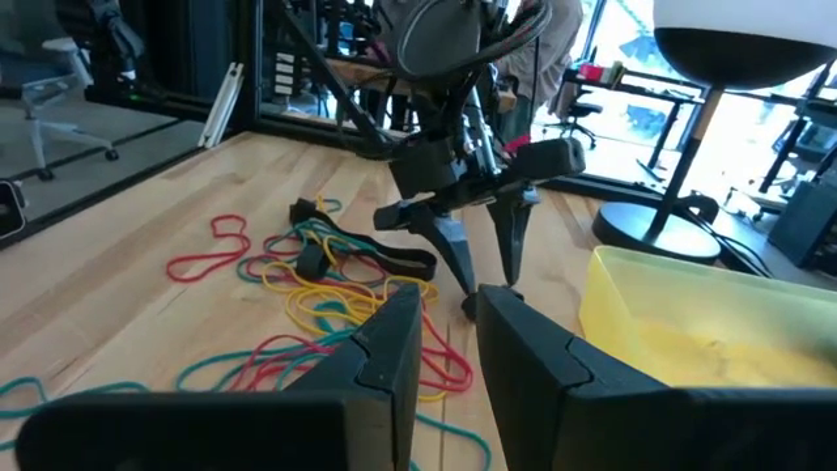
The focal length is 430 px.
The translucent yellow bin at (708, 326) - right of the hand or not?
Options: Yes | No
Yes
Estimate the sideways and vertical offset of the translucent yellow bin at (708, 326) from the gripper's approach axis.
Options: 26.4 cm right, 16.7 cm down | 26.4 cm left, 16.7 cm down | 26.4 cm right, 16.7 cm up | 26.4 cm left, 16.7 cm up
26.4 cm right, 16.7 cm down
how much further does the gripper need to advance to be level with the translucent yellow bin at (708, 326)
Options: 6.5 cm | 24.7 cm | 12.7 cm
24.7 cm
